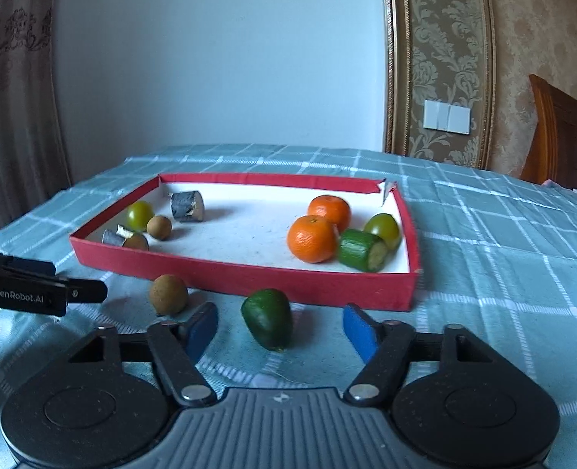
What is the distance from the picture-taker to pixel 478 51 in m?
0.61

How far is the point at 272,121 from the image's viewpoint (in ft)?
2.76

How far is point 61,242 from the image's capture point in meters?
0.28

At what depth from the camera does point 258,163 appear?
20.36 inches

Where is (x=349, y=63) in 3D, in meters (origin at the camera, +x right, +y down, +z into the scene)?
(0.187, -0.516, 0.742)

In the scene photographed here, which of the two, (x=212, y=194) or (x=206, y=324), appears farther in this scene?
(x=212, y=194)

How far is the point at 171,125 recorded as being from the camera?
853mm

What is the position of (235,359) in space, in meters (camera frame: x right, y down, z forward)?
(-0.031, 0.074, 0.156)

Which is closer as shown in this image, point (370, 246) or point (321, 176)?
point (370, 246)

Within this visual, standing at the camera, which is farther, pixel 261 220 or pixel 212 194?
pixel 212 194

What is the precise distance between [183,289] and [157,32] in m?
0.95

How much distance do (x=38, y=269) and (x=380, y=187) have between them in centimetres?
38.1

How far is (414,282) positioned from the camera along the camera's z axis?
175 mm

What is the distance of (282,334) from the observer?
0.16 meters

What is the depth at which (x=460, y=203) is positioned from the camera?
0.36 metres

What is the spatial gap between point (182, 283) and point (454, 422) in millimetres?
186

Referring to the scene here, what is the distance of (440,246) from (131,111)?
1.00 m

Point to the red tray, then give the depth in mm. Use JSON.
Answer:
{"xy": [245, 277], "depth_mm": 192}
